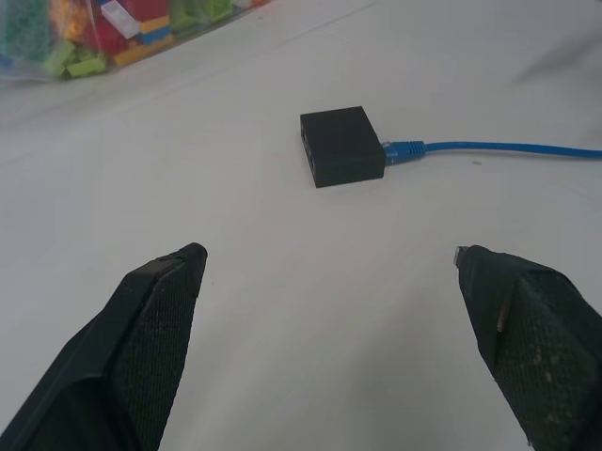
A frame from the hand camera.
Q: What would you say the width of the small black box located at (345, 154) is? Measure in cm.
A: 4.5 cm
